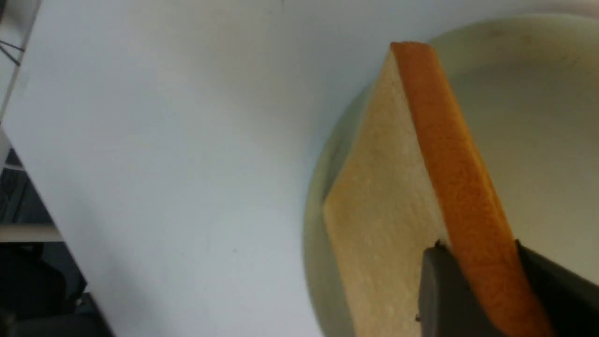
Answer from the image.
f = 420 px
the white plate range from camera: 201 mm
